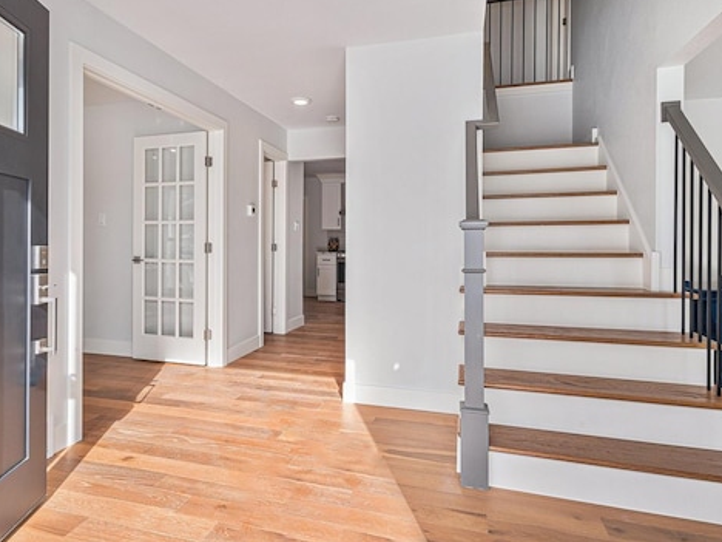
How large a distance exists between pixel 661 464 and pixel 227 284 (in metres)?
3.16

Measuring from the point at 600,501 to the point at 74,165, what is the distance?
2.86 metres

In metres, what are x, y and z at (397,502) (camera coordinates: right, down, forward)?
(0.14, 0.94, 2.01)

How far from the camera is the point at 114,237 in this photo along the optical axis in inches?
171

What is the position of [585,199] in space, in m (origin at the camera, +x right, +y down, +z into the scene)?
(1.51, -0.49, 3.46)

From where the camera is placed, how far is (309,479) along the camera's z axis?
217cm

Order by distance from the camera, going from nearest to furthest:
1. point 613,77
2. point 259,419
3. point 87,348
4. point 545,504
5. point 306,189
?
1. point 545,504
2. point 259,419
3. point 613,77
4. point 87,348
5. point 306,189

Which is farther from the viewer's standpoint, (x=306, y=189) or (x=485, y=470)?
(x=306, y=189)

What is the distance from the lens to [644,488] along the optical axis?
2008mm

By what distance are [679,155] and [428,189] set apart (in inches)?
53.2

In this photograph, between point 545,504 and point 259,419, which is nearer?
point 545,504

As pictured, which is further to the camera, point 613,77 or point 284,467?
point 613,77

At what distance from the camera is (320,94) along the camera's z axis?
4143 millimetres

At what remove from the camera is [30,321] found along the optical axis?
1.70 m

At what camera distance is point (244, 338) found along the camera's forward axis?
4476 millimetres

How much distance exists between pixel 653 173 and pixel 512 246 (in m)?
0.87

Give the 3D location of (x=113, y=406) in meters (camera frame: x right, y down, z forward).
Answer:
(-1.60, 0.87, 2.99)

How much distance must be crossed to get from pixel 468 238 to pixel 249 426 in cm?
162

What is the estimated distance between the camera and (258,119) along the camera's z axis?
469cm

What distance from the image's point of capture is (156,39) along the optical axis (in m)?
2.90

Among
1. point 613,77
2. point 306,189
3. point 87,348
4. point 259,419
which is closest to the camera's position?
point 259,419

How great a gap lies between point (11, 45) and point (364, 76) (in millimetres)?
2090

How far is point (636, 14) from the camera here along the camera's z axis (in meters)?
3.12
